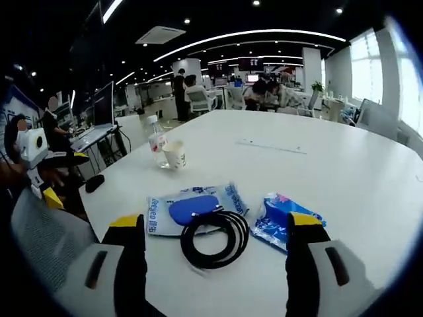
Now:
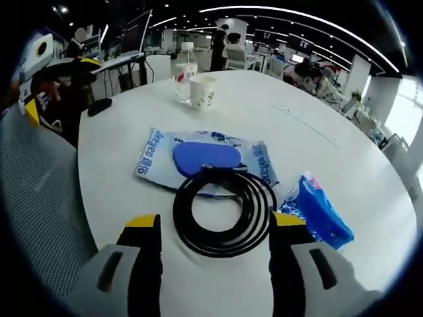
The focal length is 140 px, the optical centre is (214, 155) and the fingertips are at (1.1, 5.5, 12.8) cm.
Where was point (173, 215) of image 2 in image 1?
[182, 252]
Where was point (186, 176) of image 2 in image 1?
[183, 225]
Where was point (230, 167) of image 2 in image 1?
[211, 210]
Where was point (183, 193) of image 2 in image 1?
[184, 236]
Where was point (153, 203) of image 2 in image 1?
[166, 249]
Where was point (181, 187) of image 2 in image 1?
[182, 233]
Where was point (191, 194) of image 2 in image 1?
[190, 236]
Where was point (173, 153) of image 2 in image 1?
[169, 212]
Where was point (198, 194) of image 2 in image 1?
[195, 234]
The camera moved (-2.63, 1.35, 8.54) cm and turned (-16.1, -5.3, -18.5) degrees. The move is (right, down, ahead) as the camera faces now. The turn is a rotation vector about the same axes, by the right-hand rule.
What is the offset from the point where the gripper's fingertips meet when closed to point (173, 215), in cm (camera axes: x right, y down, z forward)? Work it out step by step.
Same point in image 1: (182, 252)
Lens distortion: too large to triangulate
Depth ≈ 14.8 cm
Right of the camera ≈ -4.8 cm
Down from the camera ≈ 7.1 cm
From the fingertips = (right, down, depth) − fingertips = (-4.8, 7.1, 14.8) − (1.1, 5.5, 12.8) = (-5.9, 1.6, 2.0) cm
Between the fingers? no
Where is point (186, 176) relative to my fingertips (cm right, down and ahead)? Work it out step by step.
Same point in image 1: (183, 225)
Lens distortion: too large to triangulate
Depth ≈ 19.7 cm
Right of the camera = (x − centre x) × depth ÷ focal length = (186 − 214) × 19.7 ÷ 140 = -3.9 cm
Down from the camera = (y − centre y) × depth ÷ focal length = (176 − 155) × 19.7 ÷ 140 = 3.0 cm
From the fingertips = (right, down, depth) − fingertips = (-3.9, 3.0, 19.7) − (1.1, 5.5, 12.8) = (-5.0, -2.5, 6.9) cm
Between the fingers? no
